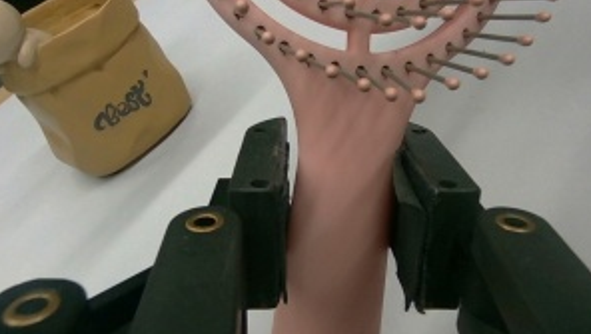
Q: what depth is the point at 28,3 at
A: About 154.9 cm.
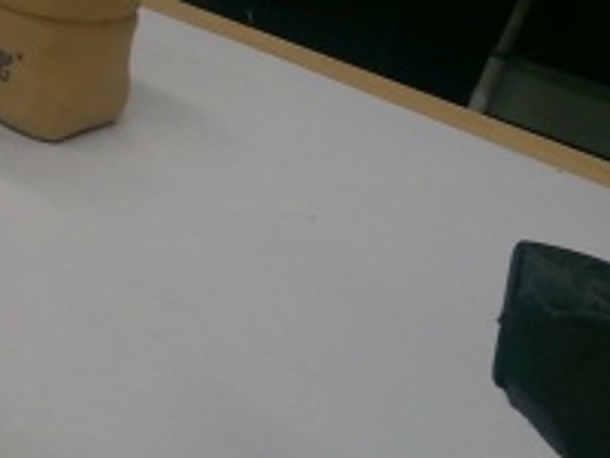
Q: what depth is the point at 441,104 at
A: About 50.5 cm.
